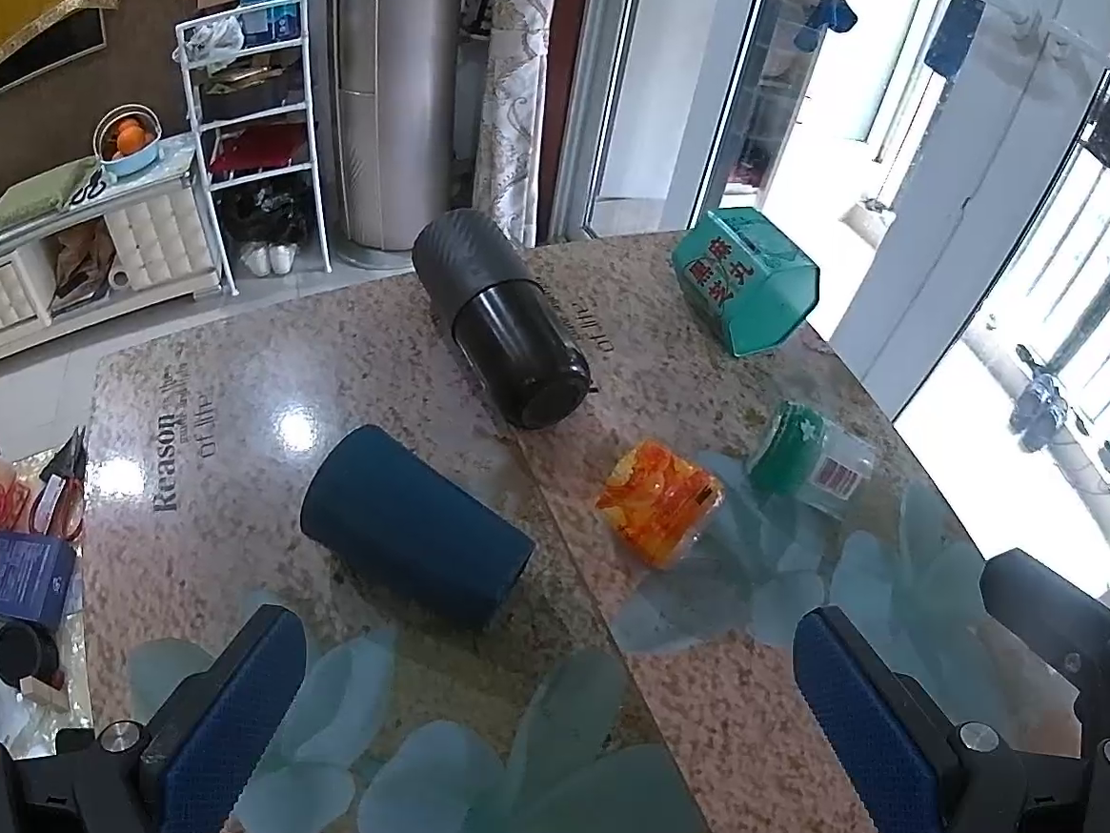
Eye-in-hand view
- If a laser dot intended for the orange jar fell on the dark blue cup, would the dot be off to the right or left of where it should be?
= left
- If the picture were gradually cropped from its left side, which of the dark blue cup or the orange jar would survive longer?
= the orange jar
